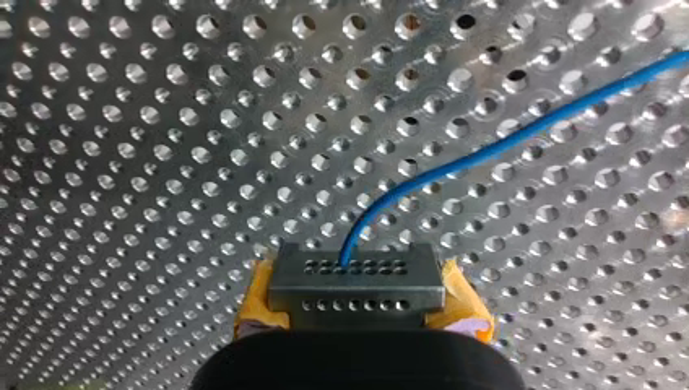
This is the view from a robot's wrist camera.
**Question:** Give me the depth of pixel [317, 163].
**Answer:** about 22.7 cm

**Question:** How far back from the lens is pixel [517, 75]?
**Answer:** about 18.6 cm

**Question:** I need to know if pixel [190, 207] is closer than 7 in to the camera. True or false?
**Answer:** false

